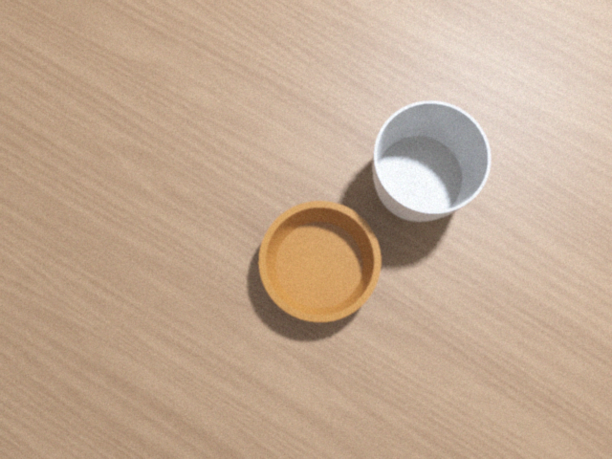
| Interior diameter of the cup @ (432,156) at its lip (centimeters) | 6.4 |
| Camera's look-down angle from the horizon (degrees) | 80 |
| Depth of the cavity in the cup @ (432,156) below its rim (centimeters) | 4.8 |
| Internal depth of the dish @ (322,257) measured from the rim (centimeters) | 1.9 |
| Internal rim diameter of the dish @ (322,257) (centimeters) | 6.6 |
